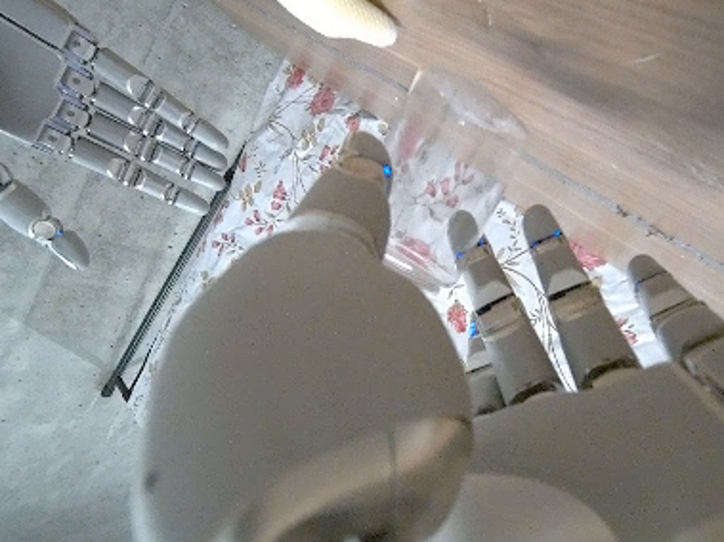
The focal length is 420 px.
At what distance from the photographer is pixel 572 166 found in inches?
10.56

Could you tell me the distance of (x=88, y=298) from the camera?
1.057 metres

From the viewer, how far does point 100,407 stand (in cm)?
122.2

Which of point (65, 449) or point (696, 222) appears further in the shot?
point (65, 449)

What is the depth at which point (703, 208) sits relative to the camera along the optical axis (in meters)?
0.185

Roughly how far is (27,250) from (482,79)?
97.7 centimetres

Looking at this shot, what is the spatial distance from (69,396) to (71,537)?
51.6 centimetres

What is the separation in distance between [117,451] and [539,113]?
4.760 feet

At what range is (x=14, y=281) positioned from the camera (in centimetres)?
95.5

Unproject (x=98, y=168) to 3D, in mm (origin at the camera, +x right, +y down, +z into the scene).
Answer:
(-186, -67, 362)

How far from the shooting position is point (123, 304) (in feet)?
3.649

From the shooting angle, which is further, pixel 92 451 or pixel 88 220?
pixel 92 451

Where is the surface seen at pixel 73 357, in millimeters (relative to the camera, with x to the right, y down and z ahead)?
(-632, 186, 1108)

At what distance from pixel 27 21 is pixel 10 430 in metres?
1.077

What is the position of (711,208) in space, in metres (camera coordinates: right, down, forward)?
(0.170, -0.029, 0.179)

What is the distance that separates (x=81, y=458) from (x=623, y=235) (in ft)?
4.645

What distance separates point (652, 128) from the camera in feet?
0.518

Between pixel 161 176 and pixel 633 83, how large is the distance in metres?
0.347

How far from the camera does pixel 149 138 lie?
36.6 cm

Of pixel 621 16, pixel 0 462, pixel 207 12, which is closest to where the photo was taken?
pixel 621 16

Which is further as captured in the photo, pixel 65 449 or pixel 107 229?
pixel 65 449

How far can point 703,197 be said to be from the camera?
0.573ft

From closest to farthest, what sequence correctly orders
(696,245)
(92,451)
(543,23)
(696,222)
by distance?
(543,23) < (696,222) < (696,245) < (92,451)
